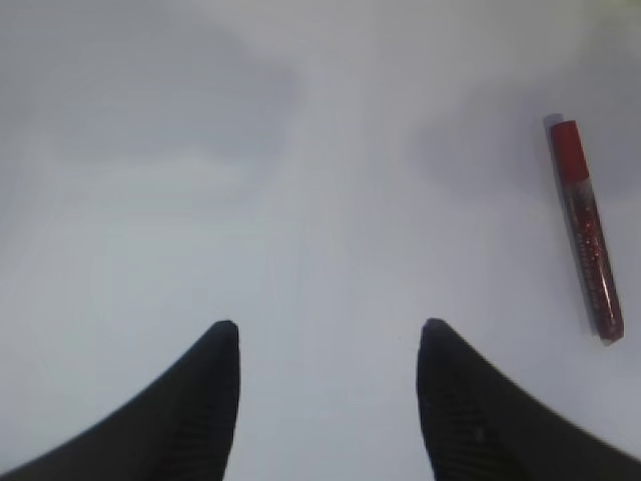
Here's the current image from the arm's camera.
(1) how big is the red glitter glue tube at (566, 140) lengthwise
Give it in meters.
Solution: 0.126 m
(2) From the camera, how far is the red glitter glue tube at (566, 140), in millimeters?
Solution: 264 mm
